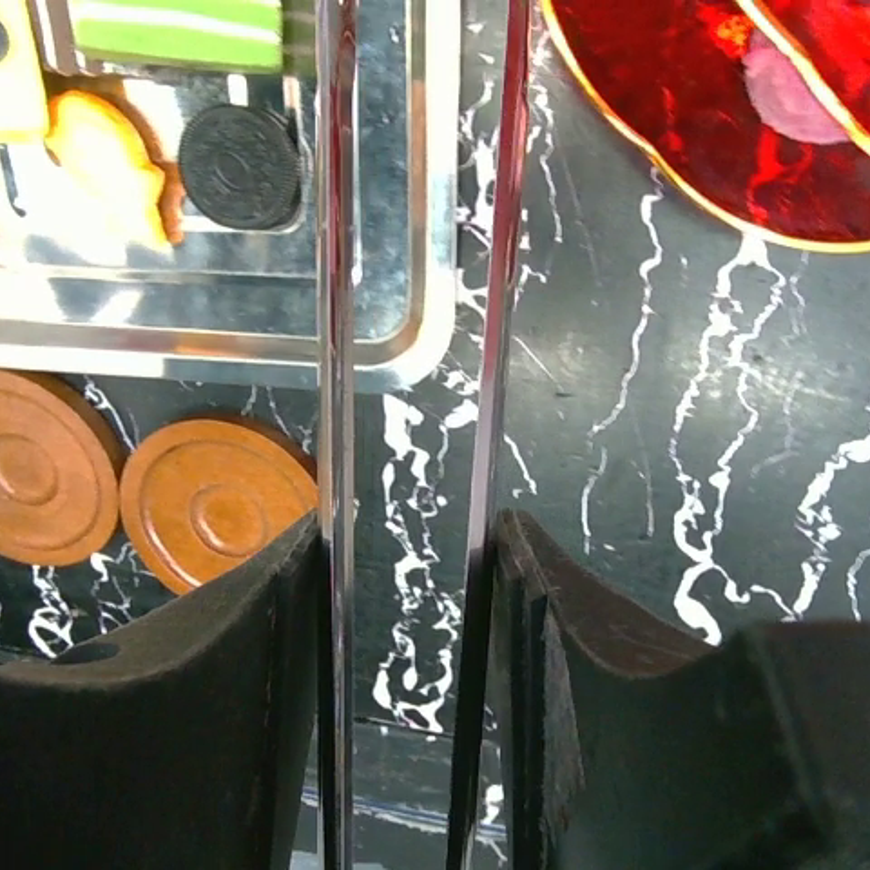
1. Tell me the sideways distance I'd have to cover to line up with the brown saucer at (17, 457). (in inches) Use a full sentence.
Relative to the jaws, the side-to-side position of the brown saucer at (17, 457) is 8.1 inches left.
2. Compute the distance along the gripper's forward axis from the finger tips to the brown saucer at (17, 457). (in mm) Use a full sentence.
For the fingertips to be even with the brown saucer at (17, 457), the arm must advance 140 millimeters.
